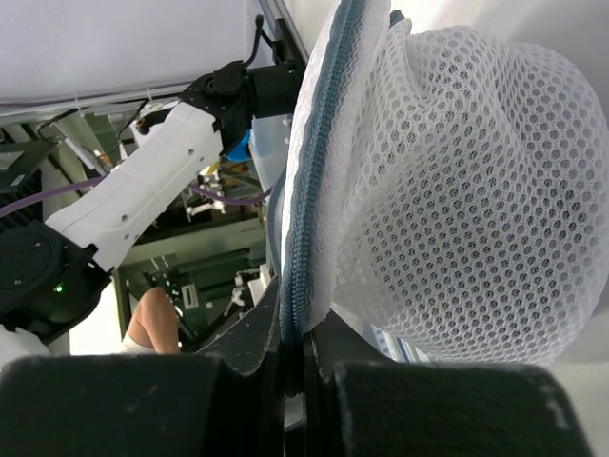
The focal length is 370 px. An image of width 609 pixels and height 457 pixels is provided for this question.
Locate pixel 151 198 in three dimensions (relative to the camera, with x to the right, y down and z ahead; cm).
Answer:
(-15.1, -3.3, 36.8)

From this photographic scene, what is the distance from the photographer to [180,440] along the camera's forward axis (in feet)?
0.097

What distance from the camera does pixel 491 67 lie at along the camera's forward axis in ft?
0.383

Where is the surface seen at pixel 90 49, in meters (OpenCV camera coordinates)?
(-0.389, -0.333, 0.671)

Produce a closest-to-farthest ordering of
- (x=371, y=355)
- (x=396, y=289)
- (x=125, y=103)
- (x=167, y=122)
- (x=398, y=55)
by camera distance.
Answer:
(x=371, y=355) < (x=398, y=55) < (x=396, y=289) < (x=167, y=122) < (x=125, y=103)

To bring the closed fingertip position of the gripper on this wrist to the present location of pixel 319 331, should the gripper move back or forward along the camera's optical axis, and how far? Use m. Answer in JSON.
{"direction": "back", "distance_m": 0.060}

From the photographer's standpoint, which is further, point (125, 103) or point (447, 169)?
point (125, 103)

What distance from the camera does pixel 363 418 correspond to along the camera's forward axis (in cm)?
3.1

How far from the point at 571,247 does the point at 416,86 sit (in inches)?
3.11

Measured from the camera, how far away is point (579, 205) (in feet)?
0.413

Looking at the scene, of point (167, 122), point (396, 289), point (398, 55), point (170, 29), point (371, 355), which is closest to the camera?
point (371, 355)

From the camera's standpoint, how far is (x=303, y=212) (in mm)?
86

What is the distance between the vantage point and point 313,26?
41.1 cm

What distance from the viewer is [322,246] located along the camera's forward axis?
89mm

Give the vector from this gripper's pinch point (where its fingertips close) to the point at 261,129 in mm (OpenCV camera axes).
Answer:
(-97, -259, 719)

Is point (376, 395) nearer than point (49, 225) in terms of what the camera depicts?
Yes

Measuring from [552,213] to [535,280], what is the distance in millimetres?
24

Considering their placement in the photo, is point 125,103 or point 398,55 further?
point 125,103

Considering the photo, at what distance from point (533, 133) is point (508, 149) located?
0.049 feet

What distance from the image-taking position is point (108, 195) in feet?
1.156

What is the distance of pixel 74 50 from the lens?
0.665 metres

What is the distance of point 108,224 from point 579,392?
14.28 inches

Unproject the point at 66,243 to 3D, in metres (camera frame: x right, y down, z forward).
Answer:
(-0.204, 0.010, 0.317)

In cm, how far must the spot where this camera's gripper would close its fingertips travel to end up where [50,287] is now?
25.4

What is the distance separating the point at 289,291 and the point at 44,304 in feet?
1.005

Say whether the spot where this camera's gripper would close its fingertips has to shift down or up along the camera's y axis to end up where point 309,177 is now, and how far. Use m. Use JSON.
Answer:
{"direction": "up", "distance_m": 0.032}

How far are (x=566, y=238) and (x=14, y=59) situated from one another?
84.5 centimetres
